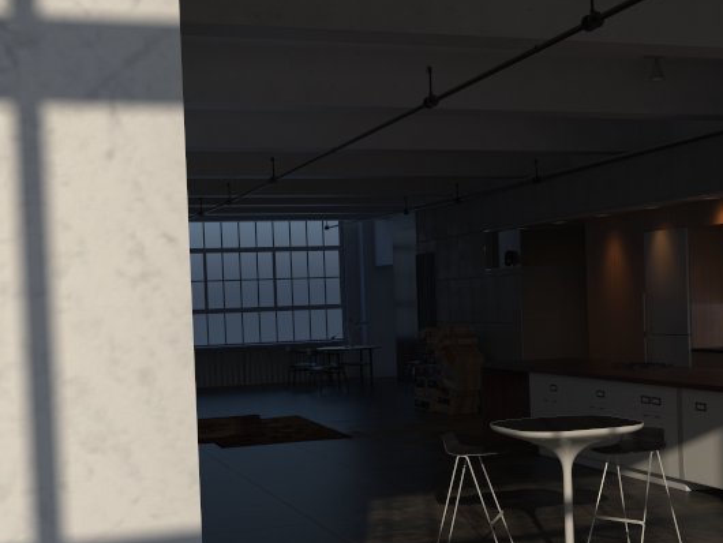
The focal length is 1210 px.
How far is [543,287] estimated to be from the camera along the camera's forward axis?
56.4ft

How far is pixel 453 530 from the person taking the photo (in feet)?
29.2

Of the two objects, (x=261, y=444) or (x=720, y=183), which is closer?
(x=720, y=183)

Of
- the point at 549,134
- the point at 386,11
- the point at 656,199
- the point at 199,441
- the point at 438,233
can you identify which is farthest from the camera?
the point at 438,233

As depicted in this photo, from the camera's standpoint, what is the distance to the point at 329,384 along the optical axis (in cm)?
2512

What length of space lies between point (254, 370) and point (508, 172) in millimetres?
10658

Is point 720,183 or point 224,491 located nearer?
point 224,491

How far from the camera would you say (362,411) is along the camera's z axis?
1893 cm

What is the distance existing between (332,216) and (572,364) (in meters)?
13.4

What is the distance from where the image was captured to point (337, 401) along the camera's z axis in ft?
68.7

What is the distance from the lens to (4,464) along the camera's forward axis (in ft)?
5.33

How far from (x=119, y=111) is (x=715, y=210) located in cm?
1228

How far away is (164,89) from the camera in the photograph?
5.58 ft

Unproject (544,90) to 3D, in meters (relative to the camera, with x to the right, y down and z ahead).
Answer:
(1.74, -1.71, 11.43)

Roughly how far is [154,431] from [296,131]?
12164mm

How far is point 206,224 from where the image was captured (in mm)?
26710

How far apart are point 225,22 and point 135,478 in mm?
6234

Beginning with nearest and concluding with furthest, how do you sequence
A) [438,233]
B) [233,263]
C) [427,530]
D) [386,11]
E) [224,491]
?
[386,11] < [427,530] < [224,491] < [438,233] < [233,263]

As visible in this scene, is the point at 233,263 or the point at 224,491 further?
the point at 233,263

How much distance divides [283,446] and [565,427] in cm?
807

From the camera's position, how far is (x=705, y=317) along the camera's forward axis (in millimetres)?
13758

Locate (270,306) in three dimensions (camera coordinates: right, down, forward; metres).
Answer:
(-2.00, 0.78, 27.06)

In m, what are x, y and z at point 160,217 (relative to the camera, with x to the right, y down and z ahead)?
(-0.28, -0.07, 1.69)
